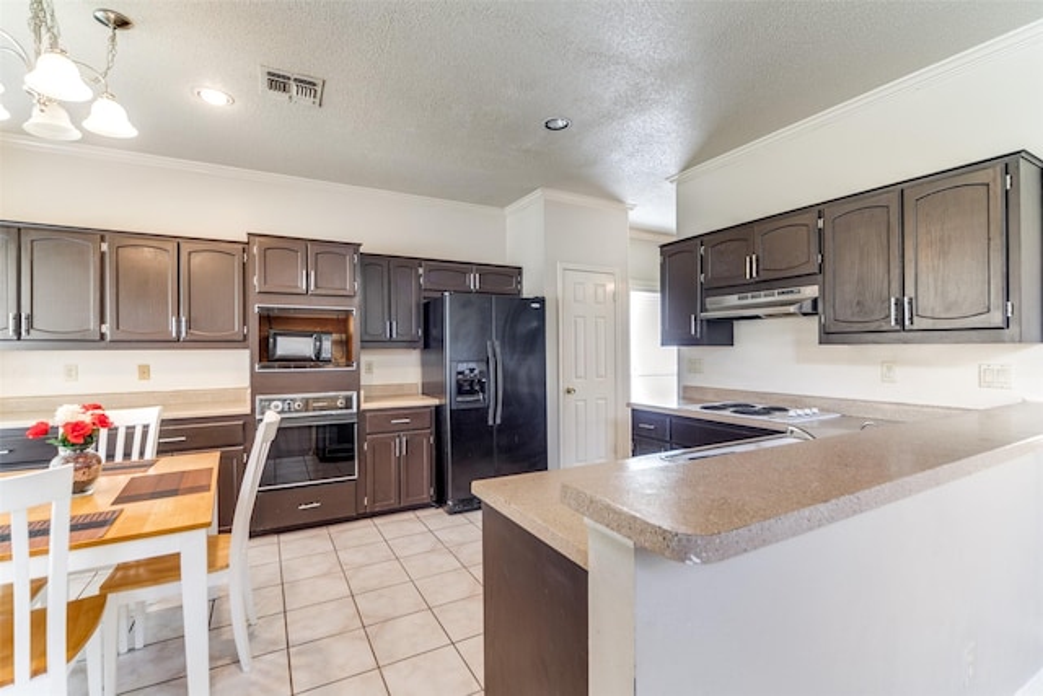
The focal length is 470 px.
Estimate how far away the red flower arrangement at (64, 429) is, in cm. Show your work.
Opposite edges: (26, 430), (113, 425)
Physical size ≈ 31.8 cm
Size in the image = √((113 − 26)² + (430 − 425)²) = 87 px
Distance from the camera = focal length × physical size ÷ size in the image = 470 × 31.8 ÷ 87 = 171.8 cm
